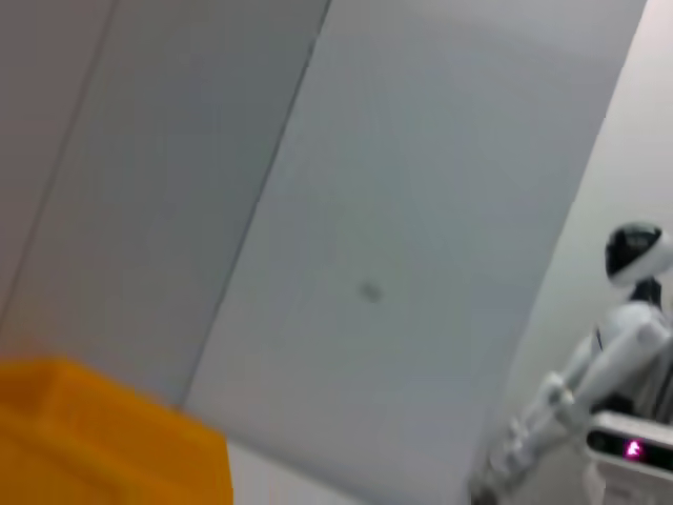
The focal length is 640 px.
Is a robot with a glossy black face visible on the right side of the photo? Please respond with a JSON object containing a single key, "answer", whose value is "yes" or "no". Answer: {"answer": "yes"}
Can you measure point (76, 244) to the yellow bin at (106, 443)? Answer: Between point (76, 244) and the yellow bin at (106, 443), the distance is 17.8 cm.
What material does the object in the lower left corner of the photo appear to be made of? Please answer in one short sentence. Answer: It appears to be made of plastic.
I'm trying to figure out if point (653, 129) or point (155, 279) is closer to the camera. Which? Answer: Point (653, 129) and point (155, 279) differ in depth, and the closer of them is point (155, 279).
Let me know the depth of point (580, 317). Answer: The distance from the camera to point (580, 317) is 251.0 cm.
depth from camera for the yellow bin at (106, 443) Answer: Seen from the camera, the yellow bin at (106, 443) lies at a depth of 56.9 cm.
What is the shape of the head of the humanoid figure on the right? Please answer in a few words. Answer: Rounded, roughly oval
